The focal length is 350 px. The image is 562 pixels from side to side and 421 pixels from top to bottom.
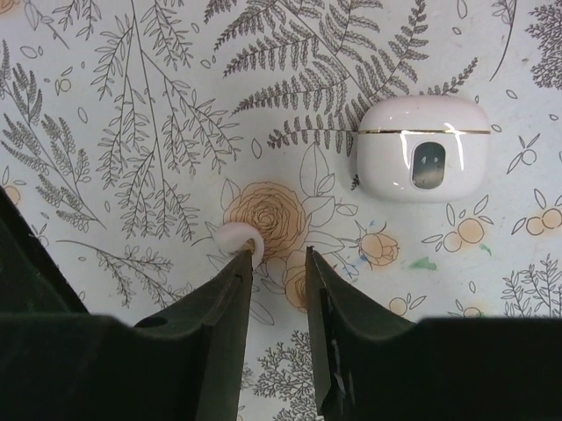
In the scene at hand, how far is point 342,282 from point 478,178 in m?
0.080

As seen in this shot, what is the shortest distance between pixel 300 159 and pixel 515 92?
10.0cm

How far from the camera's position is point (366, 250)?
0.171 metres

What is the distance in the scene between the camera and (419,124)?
0.447 feet

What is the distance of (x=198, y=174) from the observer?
0.564ft

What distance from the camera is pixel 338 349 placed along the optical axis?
0.065 m

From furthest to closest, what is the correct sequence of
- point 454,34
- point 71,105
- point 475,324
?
point 71,105 → point 454,34 → point 475,324

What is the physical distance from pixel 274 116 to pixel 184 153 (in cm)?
4.8

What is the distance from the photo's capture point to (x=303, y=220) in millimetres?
171

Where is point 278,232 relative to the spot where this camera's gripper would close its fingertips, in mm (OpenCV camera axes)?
(0, -10, 24)

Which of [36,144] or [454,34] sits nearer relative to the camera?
[454,34]

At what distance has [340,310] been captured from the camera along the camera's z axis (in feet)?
0.270

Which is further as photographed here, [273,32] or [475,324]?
[273,32]

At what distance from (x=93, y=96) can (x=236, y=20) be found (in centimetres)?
8.0

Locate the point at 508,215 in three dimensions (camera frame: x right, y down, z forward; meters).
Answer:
(0.107, 0.000, 0.161)

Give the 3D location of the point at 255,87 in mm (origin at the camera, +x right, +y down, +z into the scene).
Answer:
(-12, -60, 162)

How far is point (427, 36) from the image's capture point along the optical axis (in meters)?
0.152

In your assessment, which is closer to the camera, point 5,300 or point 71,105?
point 71,105

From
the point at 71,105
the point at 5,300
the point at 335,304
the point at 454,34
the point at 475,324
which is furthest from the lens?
the point at 5,300

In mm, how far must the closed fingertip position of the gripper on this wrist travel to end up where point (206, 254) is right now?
47

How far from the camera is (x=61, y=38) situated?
0.547ft

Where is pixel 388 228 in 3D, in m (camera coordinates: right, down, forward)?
(0.052, 0.007, 0.168)

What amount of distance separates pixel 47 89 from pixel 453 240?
215 millimetres

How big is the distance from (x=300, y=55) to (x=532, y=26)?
0.329ft

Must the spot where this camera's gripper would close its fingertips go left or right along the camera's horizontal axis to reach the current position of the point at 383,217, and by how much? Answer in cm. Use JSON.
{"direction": "right", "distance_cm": 5.1}

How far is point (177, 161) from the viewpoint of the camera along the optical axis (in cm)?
17.2

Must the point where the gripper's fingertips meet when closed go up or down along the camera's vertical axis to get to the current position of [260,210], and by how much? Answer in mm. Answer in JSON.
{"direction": "up", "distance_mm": 21}
